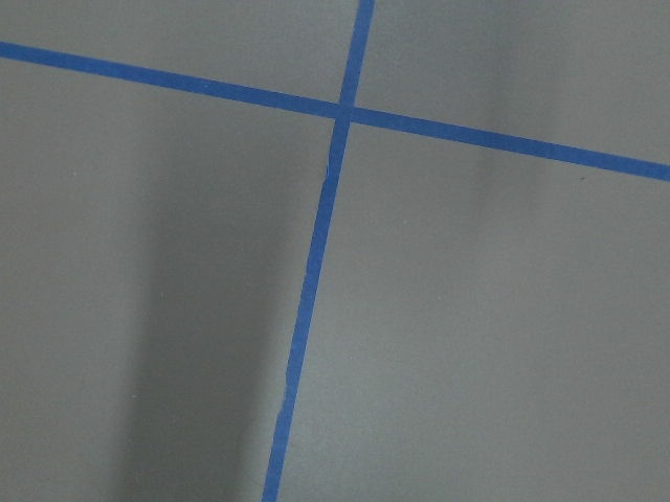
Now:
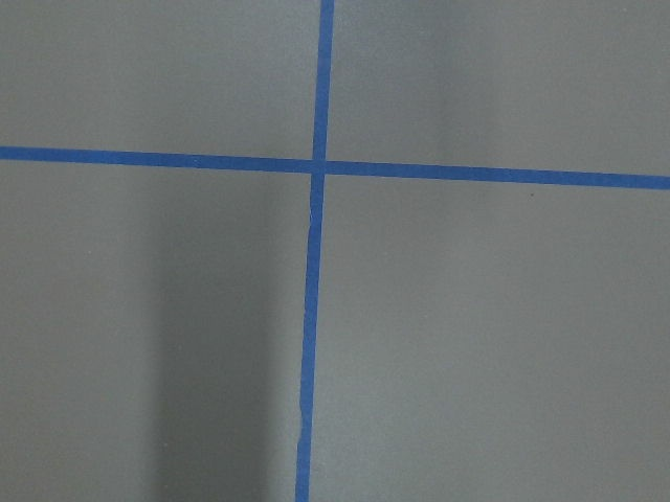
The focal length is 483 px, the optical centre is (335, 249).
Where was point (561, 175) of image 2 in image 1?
[620, 161]
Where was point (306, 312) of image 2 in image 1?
[307, 274]
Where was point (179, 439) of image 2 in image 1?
[150, 391]
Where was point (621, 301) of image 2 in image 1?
[661, 314]
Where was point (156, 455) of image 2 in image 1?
[124, 404]
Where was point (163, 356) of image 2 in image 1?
[144, 299]
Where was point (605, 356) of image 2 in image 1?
[632, 371]
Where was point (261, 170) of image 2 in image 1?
[278, 108]
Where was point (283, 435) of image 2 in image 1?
[263, 404]
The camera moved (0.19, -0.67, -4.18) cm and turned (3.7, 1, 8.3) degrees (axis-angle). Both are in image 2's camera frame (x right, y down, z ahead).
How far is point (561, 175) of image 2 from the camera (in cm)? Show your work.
In image 1: (620, 161)
Lens distortion: small
Without the rotation = (620, 161) rotated by (-3.7, -1, -8.3) degrees = (592, 155)
Shift in x = 592 - 561 = 31 px
Pixels from centre = 592 - 335 = 257 px
Depth = (focal length * move right - pixels from centre * move ahead) / shift = (483 * 0.19 - 257 * (-4.18)) / 31 = (91.77 - (-1074.26)) / 31 = 1166.03 / 31 = 37.6 cm
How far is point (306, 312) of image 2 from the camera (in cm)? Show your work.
In image 1: (307, 274)
Lens distortion: small
Without the rotation = (307, 274) rotated by (-3.7, -1, -8.3) degrees = (305, 310)
Shift in y = 310 - 312 = -2 px, too small to triangulate
Depth by eye: about 37.0 cm
